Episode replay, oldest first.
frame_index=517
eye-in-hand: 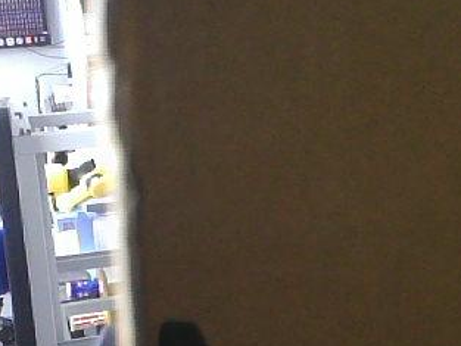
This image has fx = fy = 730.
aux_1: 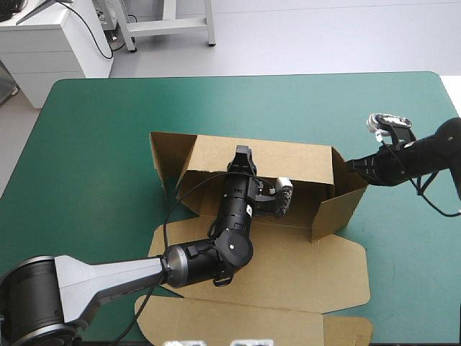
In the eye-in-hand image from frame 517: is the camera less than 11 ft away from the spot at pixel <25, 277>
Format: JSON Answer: {"value": true}
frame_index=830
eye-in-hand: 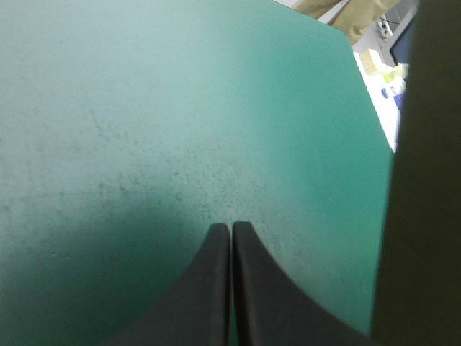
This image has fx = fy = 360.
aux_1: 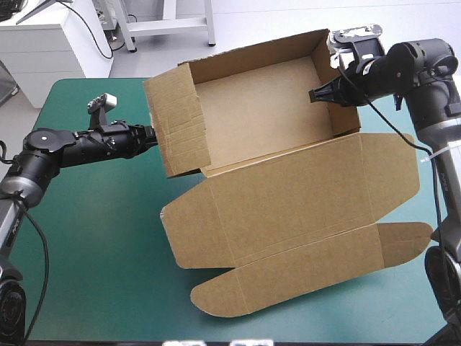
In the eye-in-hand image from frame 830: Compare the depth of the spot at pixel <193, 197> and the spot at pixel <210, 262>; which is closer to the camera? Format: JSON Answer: {"value": "spot at pixel <210, 262>"}
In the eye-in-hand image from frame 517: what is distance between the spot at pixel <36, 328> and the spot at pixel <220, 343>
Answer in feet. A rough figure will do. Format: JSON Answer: {"value_ft": 6}
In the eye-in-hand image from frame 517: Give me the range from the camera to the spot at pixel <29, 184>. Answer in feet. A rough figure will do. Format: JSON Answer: {"value_ft": 5}
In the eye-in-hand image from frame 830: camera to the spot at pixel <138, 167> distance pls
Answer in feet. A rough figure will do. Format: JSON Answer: {"value_ft": 1}
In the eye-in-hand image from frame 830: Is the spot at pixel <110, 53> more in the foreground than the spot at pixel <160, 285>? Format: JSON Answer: {"value": false}
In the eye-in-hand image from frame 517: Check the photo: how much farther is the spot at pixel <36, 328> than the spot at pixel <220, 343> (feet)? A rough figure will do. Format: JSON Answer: {"value_ft": 5}
